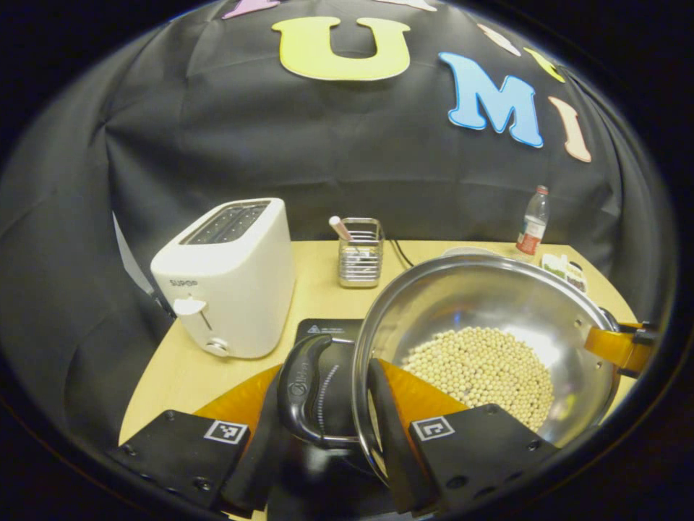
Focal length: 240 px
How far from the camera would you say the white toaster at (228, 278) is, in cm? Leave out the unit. 20.4
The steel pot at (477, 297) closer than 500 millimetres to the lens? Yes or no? Yes
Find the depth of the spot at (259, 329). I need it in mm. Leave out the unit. 259
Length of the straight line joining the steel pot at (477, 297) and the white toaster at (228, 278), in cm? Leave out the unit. 27.5
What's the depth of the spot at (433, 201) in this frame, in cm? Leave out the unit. 54.3
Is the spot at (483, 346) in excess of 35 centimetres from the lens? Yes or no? No
